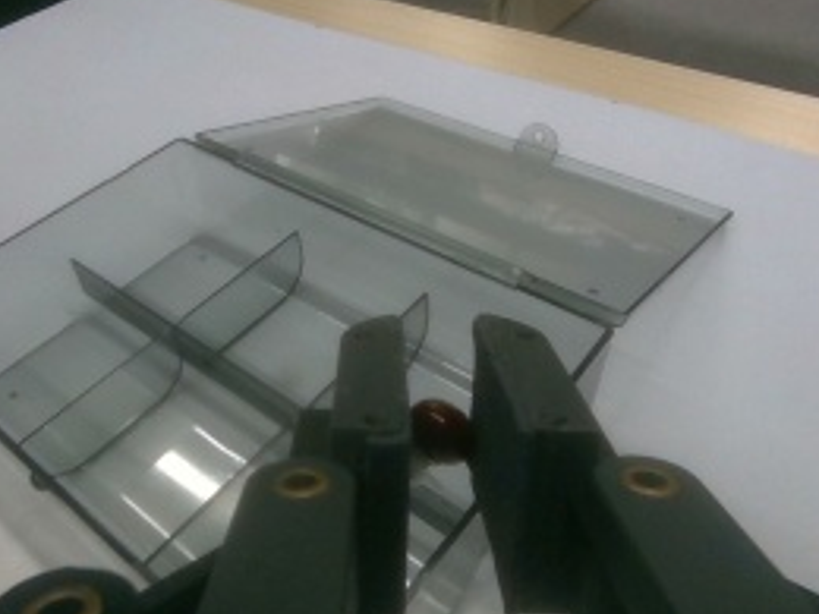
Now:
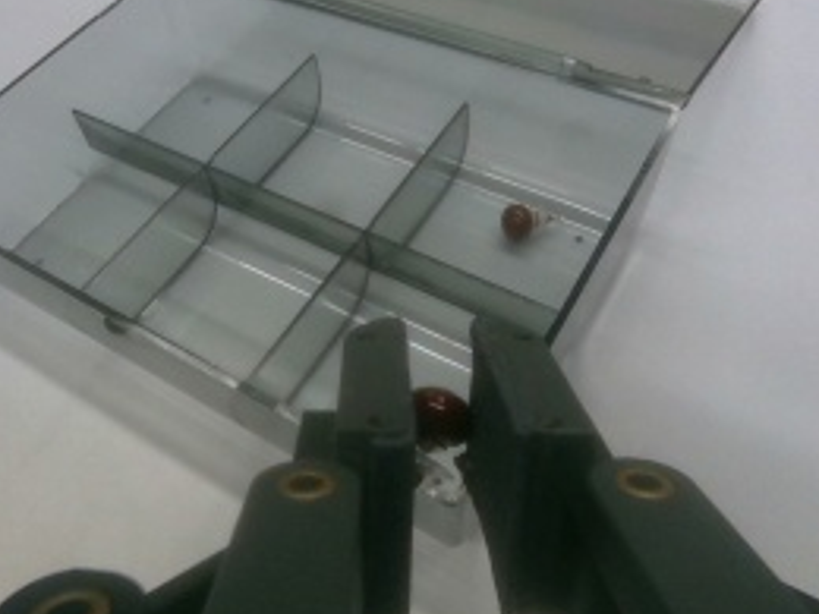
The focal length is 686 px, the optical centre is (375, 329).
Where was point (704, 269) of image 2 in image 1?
hidden
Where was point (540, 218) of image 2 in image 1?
hidden
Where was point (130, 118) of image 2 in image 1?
[124, 270]
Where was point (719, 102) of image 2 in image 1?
[680, 312]
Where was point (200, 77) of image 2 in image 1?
[200, 235]
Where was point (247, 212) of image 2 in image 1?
[208, 373]
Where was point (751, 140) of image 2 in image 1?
[706, 353]
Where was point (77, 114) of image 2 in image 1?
[74, 264]
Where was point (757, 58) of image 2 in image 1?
[721, 272]
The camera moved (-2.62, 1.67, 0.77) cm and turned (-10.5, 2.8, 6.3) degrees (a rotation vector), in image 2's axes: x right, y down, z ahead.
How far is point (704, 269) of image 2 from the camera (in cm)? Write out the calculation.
In image 1: hidden, so can't triangulate
Depth by eye ≈ 20.3 cm
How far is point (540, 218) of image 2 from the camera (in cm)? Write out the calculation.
In image 1: hidden, so can't triangulate
Depth by eye ≈ 21.4 cm
